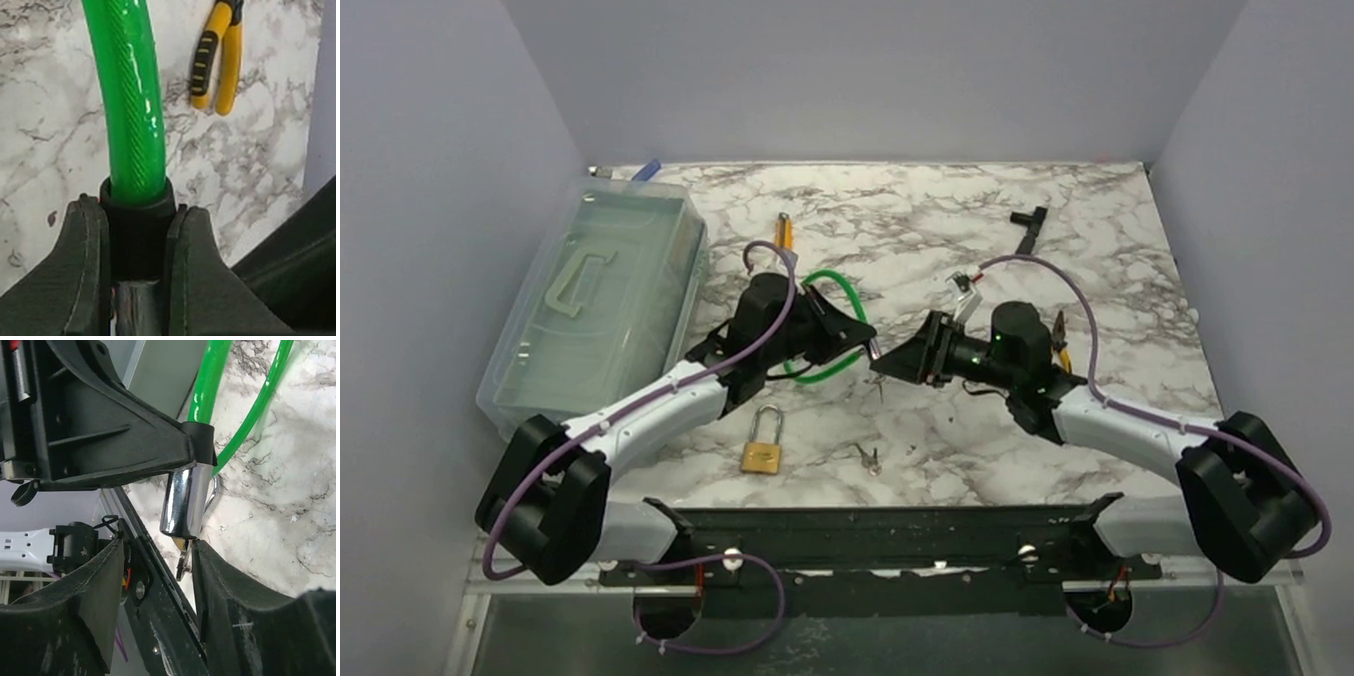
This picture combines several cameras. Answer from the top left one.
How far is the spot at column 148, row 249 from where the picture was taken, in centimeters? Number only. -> 13.1
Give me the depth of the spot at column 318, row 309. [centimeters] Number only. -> 22.3
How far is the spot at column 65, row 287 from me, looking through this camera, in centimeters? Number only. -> 9.2
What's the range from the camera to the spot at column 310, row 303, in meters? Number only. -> 0.219
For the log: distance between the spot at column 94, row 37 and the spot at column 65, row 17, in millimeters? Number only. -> 222
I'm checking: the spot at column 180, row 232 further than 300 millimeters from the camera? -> no
